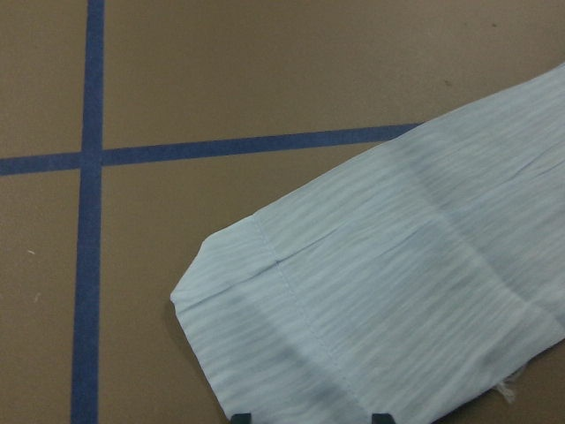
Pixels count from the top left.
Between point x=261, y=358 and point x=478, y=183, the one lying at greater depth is point x=478, y=183.
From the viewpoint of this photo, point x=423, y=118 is 237 millimeters away.
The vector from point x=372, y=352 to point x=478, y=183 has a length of 107 millimeters.
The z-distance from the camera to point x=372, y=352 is 174 millimeters.
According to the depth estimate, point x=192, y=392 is 166 millimeters from the camera.
